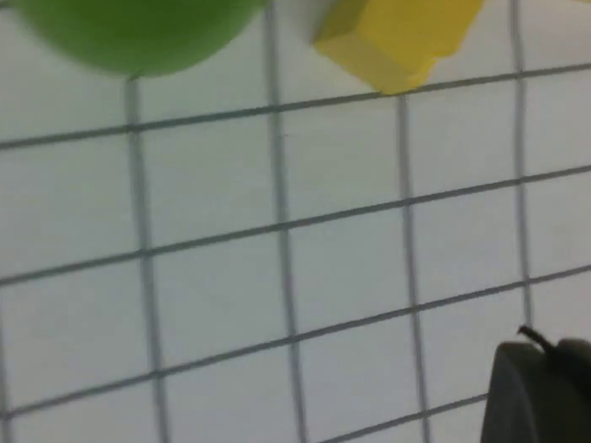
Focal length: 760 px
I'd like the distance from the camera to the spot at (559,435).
~9 cm.
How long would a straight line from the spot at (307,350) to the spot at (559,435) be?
~18 cm.
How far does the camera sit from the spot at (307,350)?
~27 cm.
